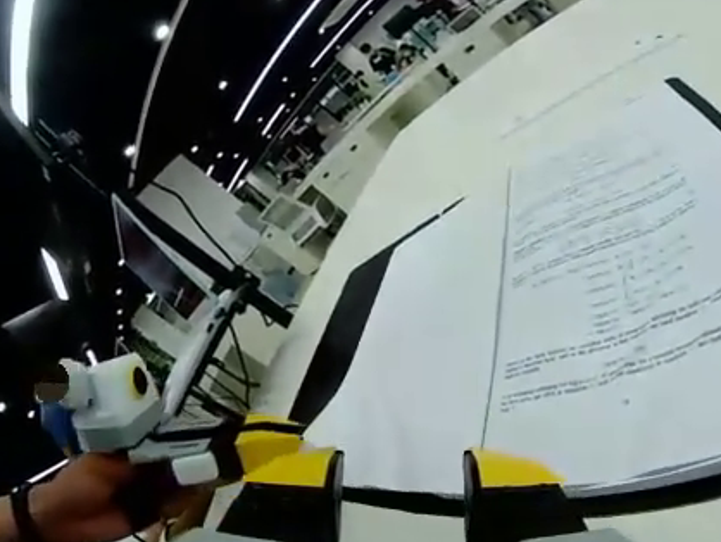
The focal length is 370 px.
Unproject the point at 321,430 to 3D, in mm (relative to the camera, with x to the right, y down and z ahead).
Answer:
(-38, 146, 313)

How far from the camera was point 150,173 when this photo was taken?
4473 millimetres

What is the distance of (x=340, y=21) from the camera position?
496.4cm

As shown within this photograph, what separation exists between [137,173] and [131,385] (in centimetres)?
495.3

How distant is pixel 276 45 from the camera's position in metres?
4.562

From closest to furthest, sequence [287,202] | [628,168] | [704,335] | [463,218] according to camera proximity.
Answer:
[704,335] < [628,168] < [463,218] < [287,202]

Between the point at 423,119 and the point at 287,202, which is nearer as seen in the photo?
the point at 423,119

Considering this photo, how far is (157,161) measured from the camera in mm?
4419

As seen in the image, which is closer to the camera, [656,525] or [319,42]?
[656,525]

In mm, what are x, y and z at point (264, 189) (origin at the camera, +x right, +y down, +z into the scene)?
(-1436, -1227, 5230)

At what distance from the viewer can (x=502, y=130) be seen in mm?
439

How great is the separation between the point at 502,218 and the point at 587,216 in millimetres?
91

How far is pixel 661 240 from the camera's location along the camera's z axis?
0.141m

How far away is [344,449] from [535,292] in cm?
18.7

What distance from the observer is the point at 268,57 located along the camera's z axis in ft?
15.384

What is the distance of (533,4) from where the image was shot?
122.80 inches

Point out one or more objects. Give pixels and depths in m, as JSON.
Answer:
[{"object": "printed page", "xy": [640, 270], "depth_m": 0.145}]

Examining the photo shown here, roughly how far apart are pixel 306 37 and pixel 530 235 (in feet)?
19.916
